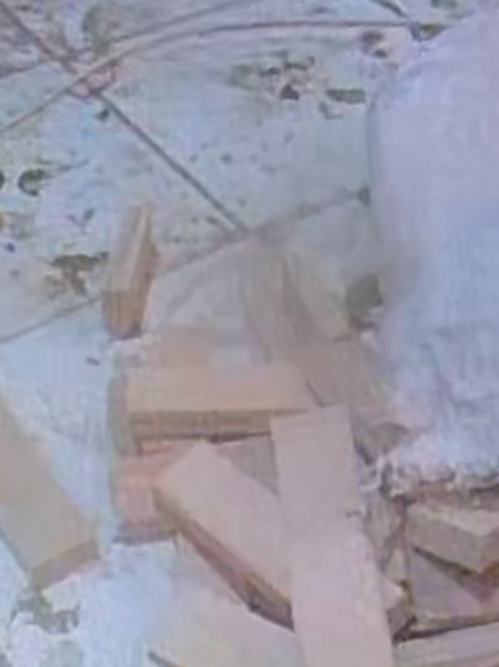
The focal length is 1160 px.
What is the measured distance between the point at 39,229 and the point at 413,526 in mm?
401

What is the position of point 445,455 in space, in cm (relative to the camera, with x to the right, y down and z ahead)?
(8.8, 5.5, 54.2)

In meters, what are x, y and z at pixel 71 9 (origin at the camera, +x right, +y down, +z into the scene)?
(-0.166, -0.304, 1.064)

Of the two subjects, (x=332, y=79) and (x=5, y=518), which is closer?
(x=5, y=518)

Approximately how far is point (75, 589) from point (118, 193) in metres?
0.35

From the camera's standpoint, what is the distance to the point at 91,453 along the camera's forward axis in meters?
0.68

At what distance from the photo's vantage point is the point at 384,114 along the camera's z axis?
28.63 inches

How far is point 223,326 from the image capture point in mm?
765

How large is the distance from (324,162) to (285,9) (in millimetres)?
242

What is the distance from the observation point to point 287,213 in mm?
857

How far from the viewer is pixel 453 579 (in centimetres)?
54.2

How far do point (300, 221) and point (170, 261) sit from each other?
100 mm

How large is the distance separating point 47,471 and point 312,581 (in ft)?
0.64

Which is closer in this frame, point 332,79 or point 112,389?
point 112,389

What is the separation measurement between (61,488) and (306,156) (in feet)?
1.17

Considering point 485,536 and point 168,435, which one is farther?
point 168,435

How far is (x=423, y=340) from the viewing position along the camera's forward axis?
1.869 ft

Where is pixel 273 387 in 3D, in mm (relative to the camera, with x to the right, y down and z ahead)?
(14, 31, 685)

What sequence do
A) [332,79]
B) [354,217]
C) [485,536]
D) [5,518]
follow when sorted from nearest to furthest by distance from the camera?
1. [485,536]
2. [5,518]
3. [354,217]
4. [332,79]

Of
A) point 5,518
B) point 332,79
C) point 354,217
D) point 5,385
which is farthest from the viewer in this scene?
point 332,79

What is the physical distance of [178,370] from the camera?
0.71m

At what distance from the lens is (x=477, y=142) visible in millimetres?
738

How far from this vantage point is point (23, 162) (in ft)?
2.89
